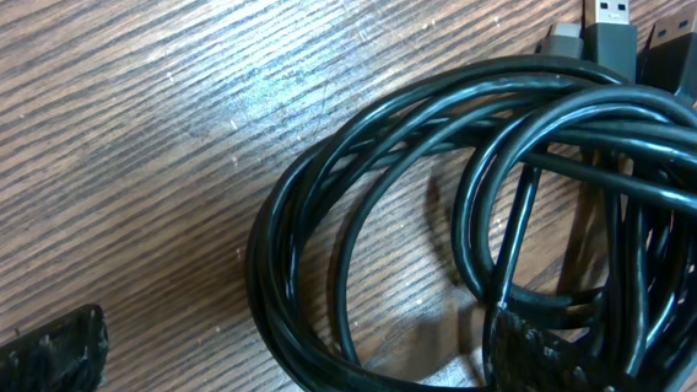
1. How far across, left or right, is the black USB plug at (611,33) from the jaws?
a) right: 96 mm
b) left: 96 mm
a)
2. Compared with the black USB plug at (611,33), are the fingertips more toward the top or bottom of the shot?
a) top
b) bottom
b)
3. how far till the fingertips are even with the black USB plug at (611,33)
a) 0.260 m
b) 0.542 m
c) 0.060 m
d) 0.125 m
c)
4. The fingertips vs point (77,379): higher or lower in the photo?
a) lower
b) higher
b)
